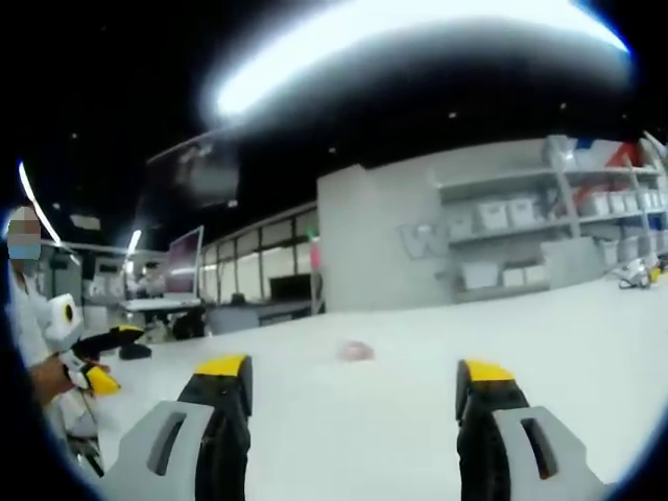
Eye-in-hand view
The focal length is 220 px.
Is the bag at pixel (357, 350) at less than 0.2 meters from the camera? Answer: No
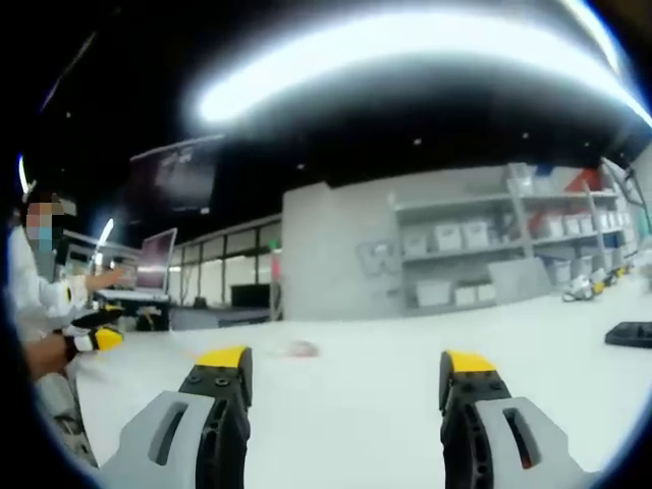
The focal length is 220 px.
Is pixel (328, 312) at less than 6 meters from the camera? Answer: Yes
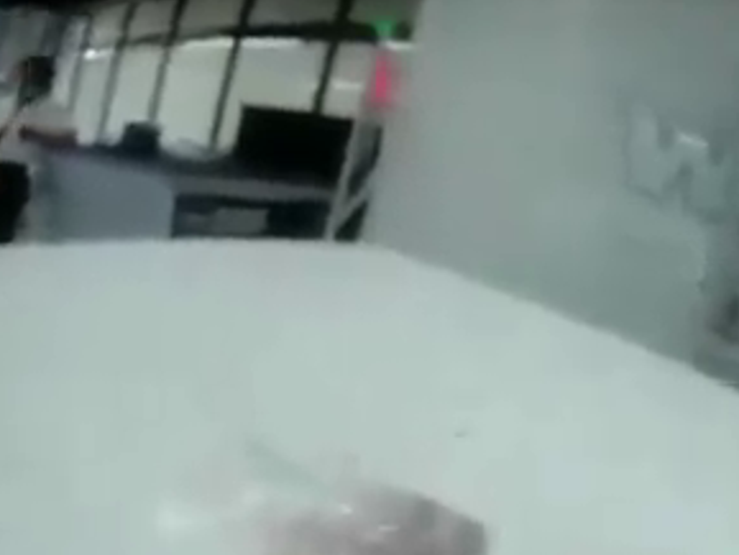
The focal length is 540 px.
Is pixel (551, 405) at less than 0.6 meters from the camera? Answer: Yes
